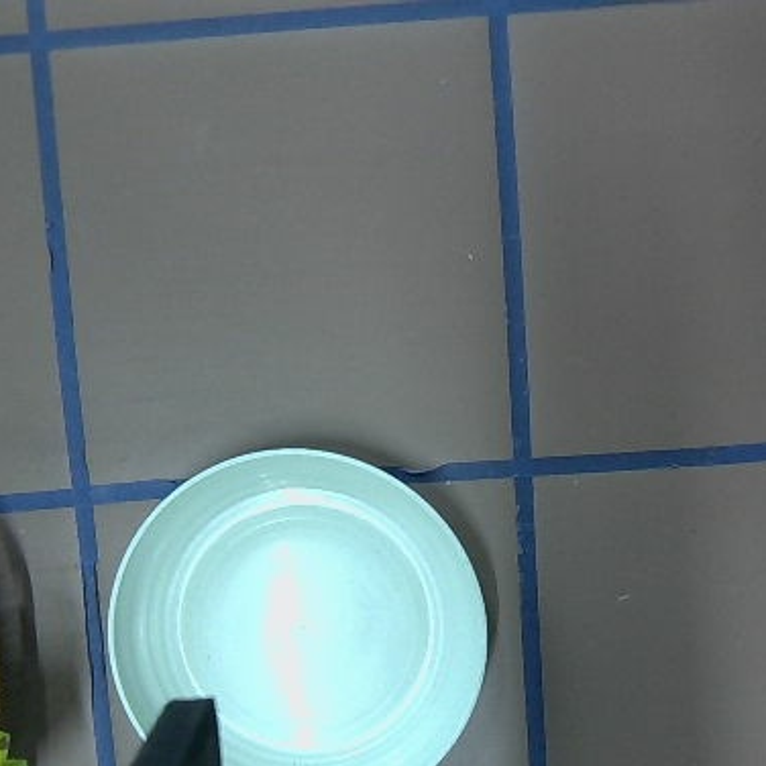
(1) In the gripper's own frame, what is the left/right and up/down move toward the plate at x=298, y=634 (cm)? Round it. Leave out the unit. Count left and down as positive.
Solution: (9, 11)
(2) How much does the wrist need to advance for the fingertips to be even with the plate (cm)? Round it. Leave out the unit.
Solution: 34
